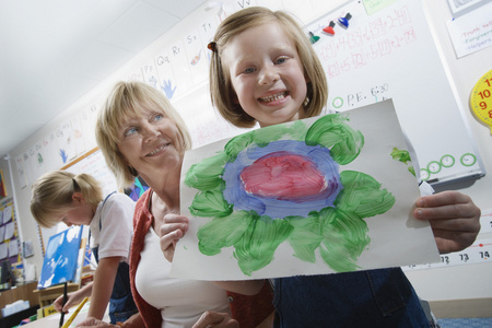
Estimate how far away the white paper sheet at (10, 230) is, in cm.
412.5
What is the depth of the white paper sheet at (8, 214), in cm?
417.8
